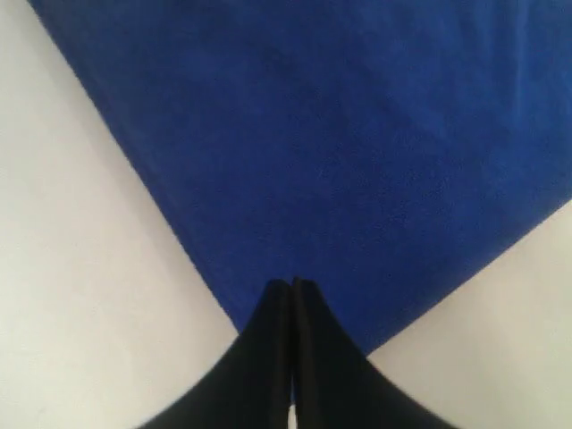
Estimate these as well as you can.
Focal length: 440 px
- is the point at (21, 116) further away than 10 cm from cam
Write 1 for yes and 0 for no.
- 1
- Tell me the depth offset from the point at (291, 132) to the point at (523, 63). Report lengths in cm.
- 4.2 cm
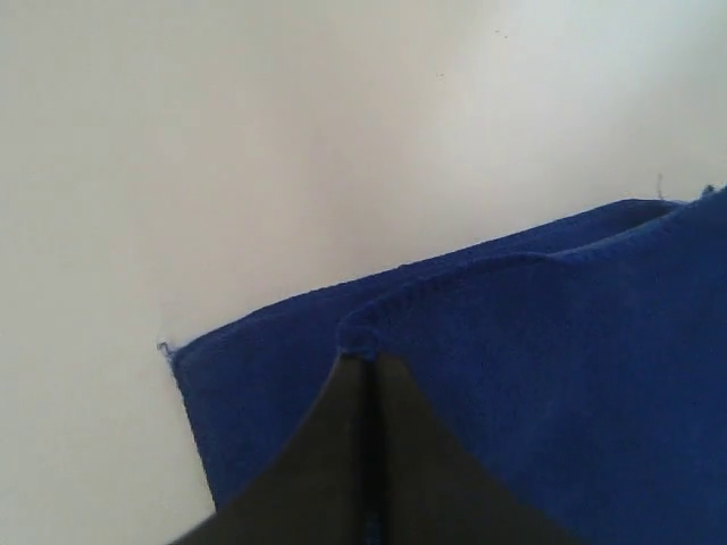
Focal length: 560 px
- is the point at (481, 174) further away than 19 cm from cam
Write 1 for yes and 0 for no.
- 1
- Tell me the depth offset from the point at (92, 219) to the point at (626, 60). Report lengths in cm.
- 13.7 cm
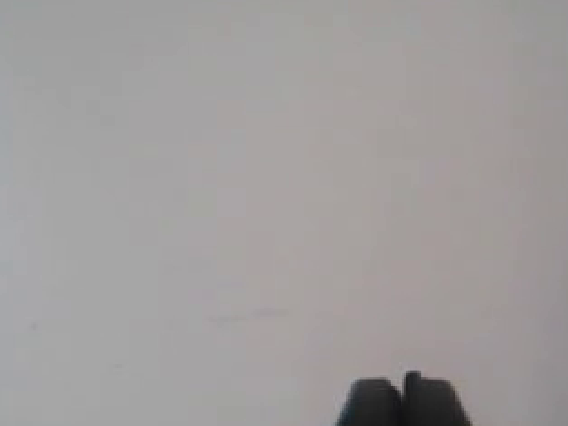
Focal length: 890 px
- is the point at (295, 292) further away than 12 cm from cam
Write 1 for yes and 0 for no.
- 1
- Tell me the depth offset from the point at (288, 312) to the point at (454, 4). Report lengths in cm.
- 11.0 cm
